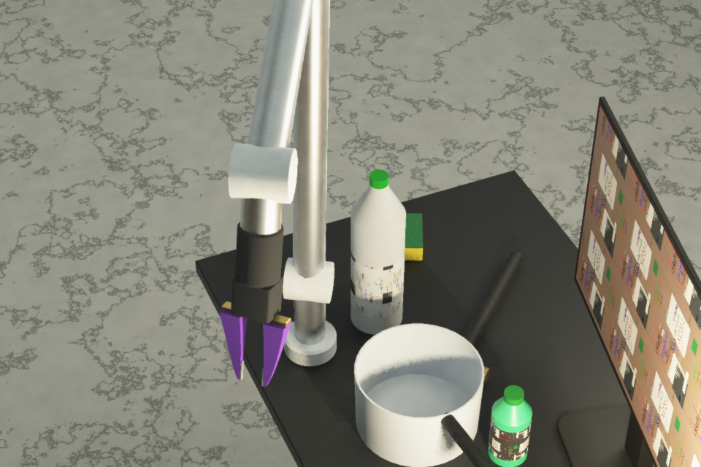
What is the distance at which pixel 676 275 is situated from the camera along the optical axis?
6.500 feet

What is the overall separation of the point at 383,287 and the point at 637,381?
466 millimetres

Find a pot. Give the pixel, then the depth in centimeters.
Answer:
(419, 389), 242.8 centimeters

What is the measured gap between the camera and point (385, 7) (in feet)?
15.227

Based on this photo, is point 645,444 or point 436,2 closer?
point 645,444

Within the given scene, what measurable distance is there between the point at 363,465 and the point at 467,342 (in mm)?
252

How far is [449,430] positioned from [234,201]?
72.01 inches

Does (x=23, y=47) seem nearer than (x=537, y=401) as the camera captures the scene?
No

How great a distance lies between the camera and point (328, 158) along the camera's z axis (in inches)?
160.95

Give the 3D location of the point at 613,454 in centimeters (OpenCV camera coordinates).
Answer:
(40.5, 34.2, 232.0)

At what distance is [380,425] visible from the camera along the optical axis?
89.56 inches

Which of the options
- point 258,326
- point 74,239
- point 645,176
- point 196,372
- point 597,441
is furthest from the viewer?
point 74,239

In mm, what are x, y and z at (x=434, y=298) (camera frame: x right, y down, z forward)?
(145, 113, 2590)

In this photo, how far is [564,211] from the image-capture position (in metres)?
3.925

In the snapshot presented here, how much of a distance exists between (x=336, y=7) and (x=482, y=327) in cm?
231.2

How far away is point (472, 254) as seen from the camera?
267.5 cm

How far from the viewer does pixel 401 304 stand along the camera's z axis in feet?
8.253

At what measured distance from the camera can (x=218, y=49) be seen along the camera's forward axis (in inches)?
176.01
